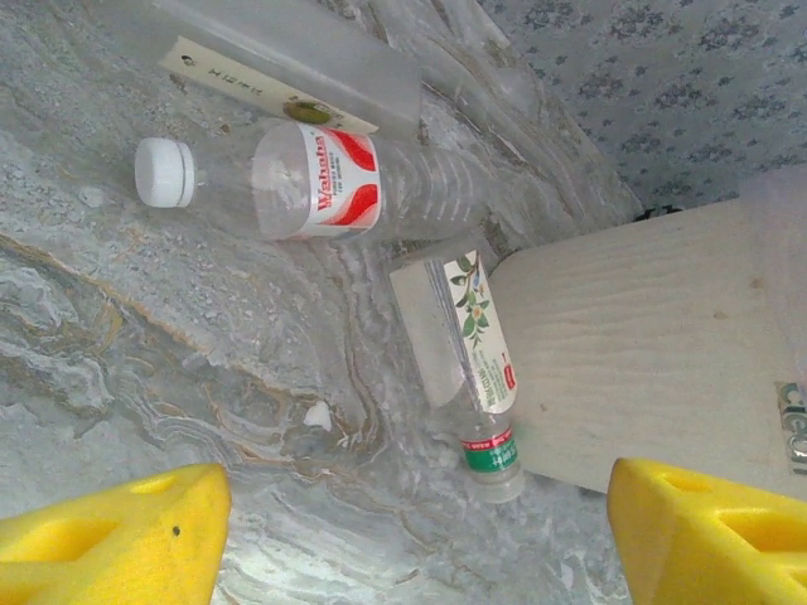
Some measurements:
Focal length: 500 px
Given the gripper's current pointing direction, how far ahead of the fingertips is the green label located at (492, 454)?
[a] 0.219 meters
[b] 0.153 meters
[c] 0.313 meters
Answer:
a
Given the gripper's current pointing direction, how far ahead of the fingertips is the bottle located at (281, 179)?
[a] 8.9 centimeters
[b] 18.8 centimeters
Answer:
b
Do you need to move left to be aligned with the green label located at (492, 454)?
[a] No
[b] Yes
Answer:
a
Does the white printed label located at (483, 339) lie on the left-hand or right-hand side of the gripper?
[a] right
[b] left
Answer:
a
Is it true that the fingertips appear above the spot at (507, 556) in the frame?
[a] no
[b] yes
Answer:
b
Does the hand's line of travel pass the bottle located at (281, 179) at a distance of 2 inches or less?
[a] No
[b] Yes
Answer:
a
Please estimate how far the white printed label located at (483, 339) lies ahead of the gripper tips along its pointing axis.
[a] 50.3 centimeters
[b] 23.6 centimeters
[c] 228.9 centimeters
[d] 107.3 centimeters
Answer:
b
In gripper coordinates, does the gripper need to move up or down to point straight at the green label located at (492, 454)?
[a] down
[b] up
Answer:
a
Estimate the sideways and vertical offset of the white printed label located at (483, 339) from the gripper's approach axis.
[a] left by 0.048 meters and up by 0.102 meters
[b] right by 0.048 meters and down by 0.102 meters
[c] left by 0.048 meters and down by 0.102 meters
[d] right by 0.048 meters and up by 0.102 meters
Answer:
b
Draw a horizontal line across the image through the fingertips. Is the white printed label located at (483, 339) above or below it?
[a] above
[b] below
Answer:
a
